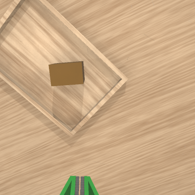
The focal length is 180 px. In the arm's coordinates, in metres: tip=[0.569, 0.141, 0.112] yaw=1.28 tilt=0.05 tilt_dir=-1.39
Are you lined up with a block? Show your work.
Block: at (66, 74)
Spot straight below the gripper: (86, 118)
Gap right in the picture ~ -0.024 m
Gap up in the picture ~ 0.064 m
Picture right, in the arm's axes = (cos(yaw), sin(yaw)) = (cos(1.28), sin(1.28)) = (0.287, 0.958)
Picture up, in the arm's axes = (-sin(yaw), cos(yaw)) = (-0.958, 0.287)
Move = gap right * picture right + gap up * picture up = -0.024 * (0.287, 0.958) + 0.064 * (-0.958, 0.287) = (-0.068, -0.005) m
Target = tip + move = (0.569, 0.141) + (-0.068, -0.005) = (0.501, 0.136) m
Length of the move = sqrt((-0.068)**2 + (-0.005)**2) = 0.068 m
Lined up (within 0.02 m)? 0.068 >= 0.02, so no
